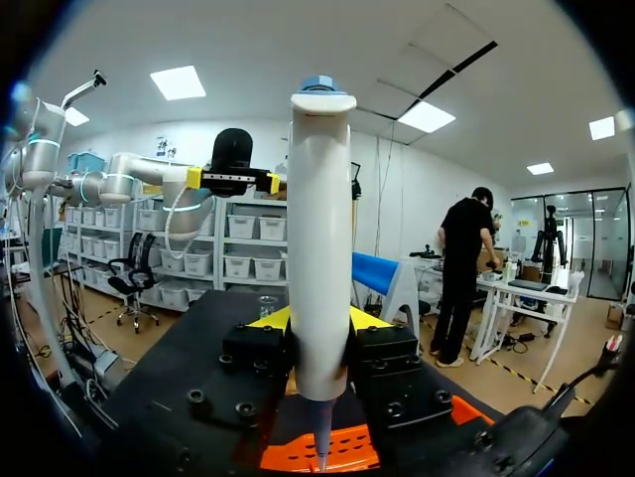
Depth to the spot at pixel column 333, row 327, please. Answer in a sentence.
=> That's 0.2 ft.
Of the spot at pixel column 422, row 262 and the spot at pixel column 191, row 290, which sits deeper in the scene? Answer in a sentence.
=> That's the spot at pixel column 422, row 262.
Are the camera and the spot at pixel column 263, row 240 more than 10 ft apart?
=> No.
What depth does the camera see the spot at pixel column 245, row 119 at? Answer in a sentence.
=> I'd say 8.3 ft.
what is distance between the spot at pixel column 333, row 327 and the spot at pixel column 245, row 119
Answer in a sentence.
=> I'd say 10.3 ft.
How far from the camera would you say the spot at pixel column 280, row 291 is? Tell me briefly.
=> Close to 7.8 ft.
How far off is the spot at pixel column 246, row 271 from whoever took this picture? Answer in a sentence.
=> The depth is 6.7 ft.
